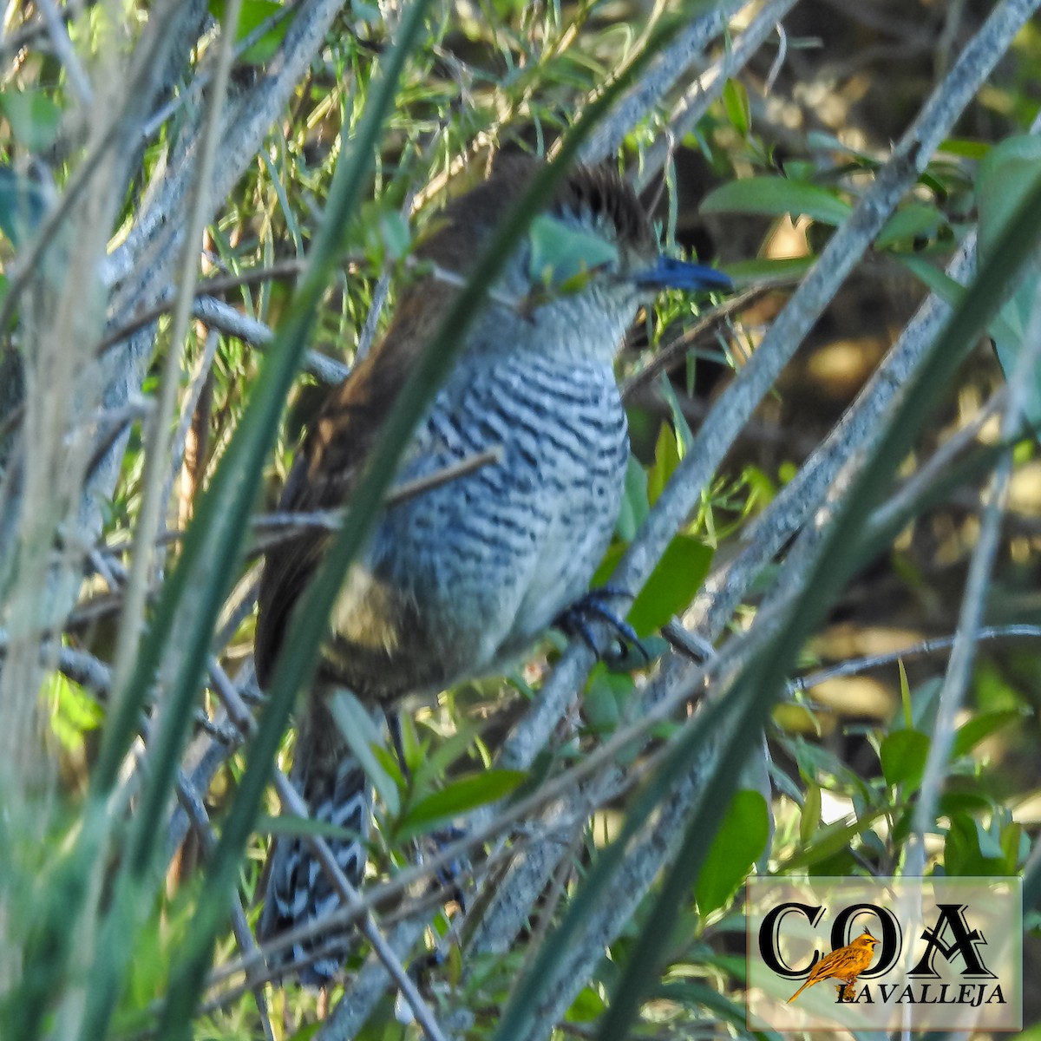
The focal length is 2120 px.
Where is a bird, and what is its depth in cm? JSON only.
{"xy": [473, 522], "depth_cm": 37.0}
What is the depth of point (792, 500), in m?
0.314
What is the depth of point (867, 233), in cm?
30.6
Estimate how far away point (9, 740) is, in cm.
22.9
